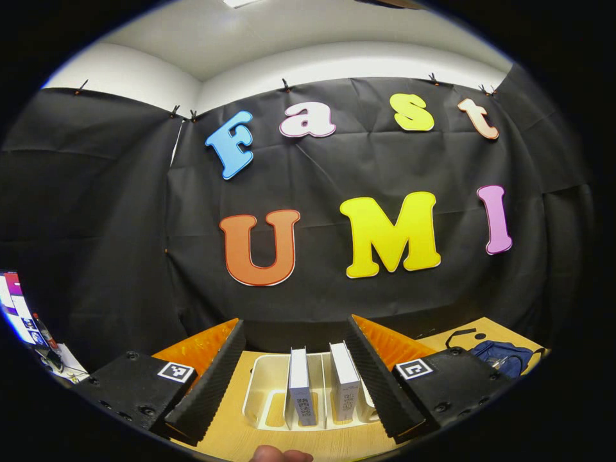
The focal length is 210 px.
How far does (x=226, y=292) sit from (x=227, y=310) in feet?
0.269

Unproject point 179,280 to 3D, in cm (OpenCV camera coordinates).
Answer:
(-53.5, 23.7, 70.7)

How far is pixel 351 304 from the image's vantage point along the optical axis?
639 mm

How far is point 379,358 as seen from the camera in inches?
3.30

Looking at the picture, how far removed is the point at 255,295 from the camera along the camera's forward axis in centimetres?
68.8

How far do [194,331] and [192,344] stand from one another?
843 millimetres

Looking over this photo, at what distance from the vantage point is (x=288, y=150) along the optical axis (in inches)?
30.14

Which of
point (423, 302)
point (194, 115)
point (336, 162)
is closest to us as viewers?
point (423, 302)

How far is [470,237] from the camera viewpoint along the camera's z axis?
1.814 ft

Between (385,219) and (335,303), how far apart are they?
14.30 inches

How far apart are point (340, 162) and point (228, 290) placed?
69.3cm

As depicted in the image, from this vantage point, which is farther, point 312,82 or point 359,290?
point 312,82

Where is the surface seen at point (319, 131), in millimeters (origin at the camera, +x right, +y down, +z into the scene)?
(55, -466, 754)

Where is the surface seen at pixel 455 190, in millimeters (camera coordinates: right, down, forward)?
(549, -168, 594)

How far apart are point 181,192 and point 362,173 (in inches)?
29.68

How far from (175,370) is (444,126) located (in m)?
1.069

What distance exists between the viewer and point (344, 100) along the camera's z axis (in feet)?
2.506

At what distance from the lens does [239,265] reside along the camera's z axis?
0.707m

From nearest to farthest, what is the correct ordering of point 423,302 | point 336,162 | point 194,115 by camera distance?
point 423,302, point 336,162, point 194,115

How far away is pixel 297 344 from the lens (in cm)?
65.2

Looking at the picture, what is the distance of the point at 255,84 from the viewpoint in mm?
978

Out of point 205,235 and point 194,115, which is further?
point 194,115

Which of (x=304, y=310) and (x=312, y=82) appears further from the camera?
(x=312, y=82)
